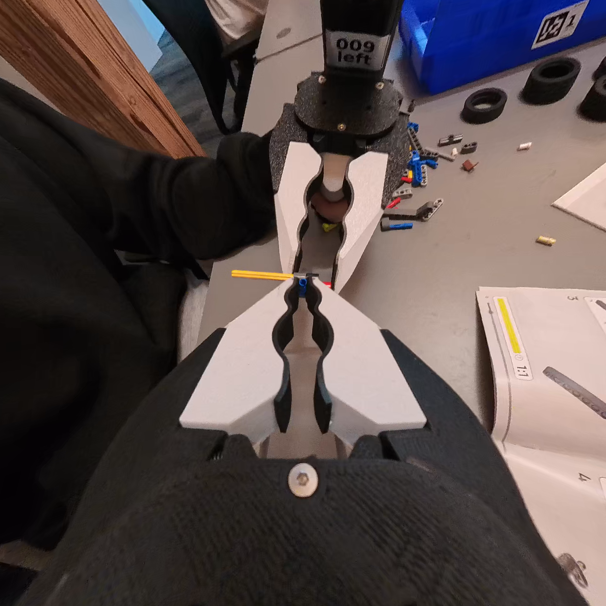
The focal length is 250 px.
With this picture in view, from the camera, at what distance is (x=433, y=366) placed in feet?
0.73

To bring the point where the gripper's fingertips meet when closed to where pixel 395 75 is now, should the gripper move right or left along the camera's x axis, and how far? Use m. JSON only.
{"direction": "right", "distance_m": 0.143}

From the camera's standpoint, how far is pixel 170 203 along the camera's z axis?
33.3 centimetres

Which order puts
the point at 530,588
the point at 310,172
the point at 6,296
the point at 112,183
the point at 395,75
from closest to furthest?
the point at 530,588, the point at 310,172, the point at 6,296, the point at 112,183, the point at 395,75

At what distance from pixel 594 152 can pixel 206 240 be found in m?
0.43

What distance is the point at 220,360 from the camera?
81mm

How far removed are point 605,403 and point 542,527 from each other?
89 millimetres

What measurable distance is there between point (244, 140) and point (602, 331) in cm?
35.9

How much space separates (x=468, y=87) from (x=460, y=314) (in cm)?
32.2

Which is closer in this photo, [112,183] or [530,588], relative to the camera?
[530,588]

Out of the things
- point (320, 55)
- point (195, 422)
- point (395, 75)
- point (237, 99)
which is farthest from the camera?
point (237, 99)

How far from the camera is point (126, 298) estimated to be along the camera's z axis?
0.31 metres

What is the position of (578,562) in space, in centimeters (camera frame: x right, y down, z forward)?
(16.6, 15.7, 15.3)

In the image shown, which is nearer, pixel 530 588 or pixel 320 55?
pixel 530 588

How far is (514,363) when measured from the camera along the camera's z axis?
186 mm

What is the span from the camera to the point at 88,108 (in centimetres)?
61.8

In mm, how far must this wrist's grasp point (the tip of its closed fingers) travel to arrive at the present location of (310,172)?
76

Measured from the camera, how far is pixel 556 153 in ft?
0.86

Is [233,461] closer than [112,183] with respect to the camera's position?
Yes

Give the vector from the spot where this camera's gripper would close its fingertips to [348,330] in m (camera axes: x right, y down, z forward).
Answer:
(0.017, 0.024, -0.059)

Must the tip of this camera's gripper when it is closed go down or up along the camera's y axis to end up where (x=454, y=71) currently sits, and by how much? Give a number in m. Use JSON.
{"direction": "up", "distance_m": 0.279}

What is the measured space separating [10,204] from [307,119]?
11.31 inches

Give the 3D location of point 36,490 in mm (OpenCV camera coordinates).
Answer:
(-278, 195, 266)

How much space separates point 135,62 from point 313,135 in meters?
0.80

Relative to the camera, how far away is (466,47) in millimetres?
300

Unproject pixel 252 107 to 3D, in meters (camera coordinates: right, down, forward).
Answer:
(-0.096, -0.375, 0.487)

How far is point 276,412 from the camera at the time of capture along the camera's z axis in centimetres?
7.2
